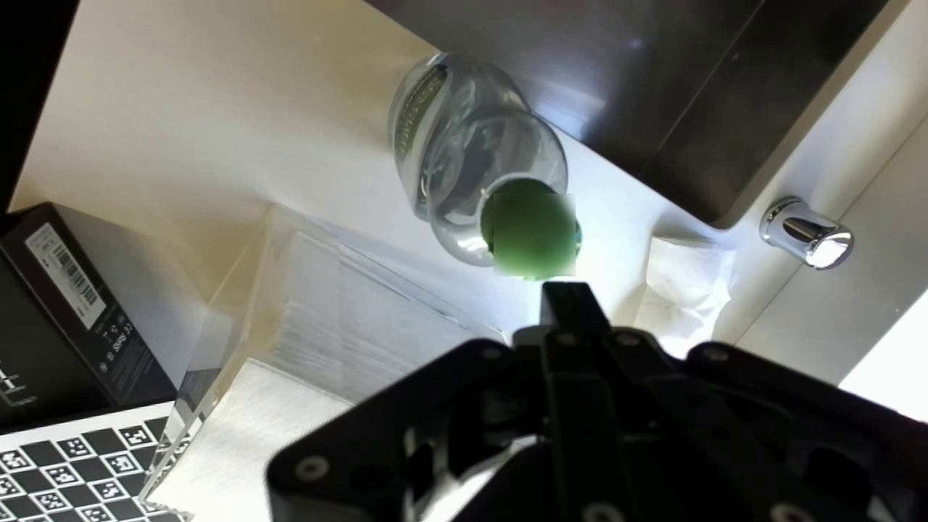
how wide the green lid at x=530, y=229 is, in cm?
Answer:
3.2 centimetres.
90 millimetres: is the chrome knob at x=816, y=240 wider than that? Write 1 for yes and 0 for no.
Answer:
0
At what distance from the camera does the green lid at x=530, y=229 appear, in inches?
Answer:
6.7 inches.
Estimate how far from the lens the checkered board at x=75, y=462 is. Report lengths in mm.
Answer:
331 millimetres.
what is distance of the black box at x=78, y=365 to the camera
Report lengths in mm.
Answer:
319 millimetres.
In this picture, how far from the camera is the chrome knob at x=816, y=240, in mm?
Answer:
432 millimetres.
